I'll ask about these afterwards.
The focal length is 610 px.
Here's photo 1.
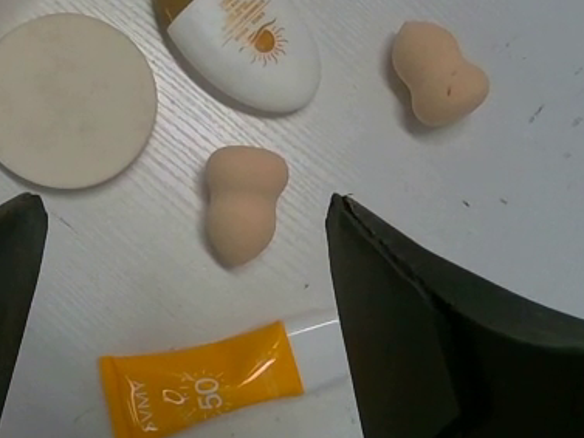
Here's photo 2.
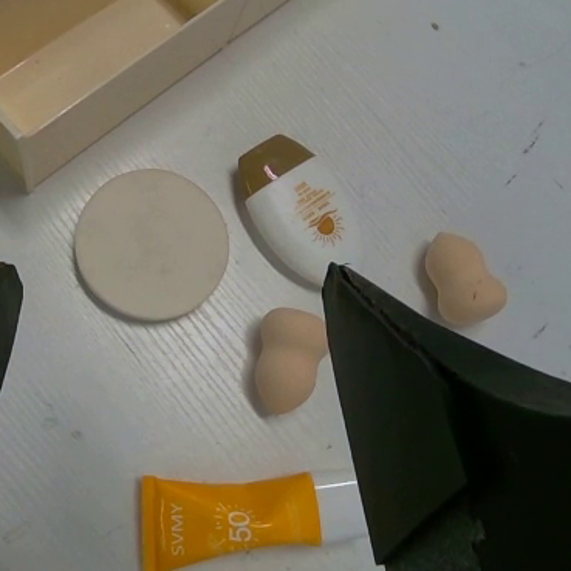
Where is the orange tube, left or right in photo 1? Left.
